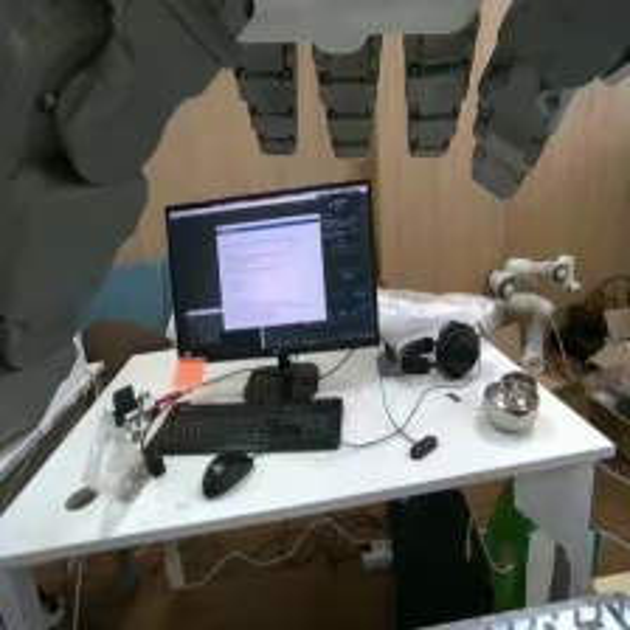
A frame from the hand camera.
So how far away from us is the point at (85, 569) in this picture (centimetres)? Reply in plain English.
Roughly 159.7 cm from the viewpoint.

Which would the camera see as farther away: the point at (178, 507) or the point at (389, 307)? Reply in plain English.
It would be the point at (389, 307).

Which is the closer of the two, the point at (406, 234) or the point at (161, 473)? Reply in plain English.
The point at (161, 473), it seems.

